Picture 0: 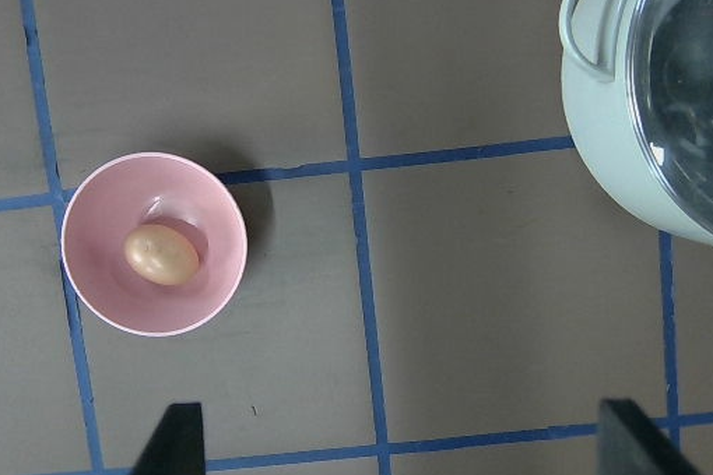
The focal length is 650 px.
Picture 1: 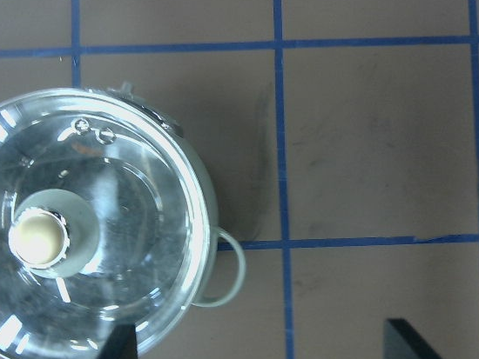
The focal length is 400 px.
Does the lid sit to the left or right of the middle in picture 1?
left
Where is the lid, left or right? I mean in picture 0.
right
